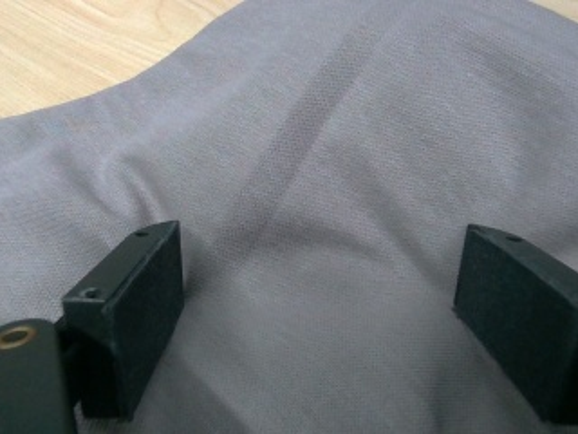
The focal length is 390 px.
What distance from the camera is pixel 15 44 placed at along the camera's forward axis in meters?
0.170

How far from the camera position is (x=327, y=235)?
0.093 meters

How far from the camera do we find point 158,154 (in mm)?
96

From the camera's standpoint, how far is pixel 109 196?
3.73 inches

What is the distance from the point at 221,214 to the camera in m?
0.092

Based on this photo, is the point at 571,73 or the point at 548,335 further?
the point at 571,73

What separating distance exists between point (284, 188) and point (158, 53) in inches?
4.42

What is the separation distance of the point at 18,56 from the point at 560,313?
0.684 feet

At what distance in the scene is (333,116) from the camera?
0.314 feet

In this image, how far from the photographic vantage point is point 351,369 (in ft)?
0.265

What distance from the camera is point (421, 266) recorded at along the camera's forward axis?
9.1cm

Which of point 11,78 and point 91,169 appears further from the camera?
point 11,78

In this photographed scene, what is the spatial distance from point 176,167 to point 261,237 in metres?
0.027

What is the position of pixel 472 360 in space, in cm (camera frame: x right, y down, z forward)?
(3.9, 3.0, 8.3)

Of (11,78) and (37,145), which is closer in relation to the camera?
(37,145)

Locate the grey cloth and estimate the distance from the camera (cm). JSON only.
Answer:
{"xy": [333, 152], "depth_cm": 9.4}

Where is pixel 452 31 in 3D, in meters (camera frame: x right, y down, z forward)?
(0.042, -0.048, 0.101)

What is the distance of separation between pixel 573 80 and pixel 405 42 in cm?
4.1
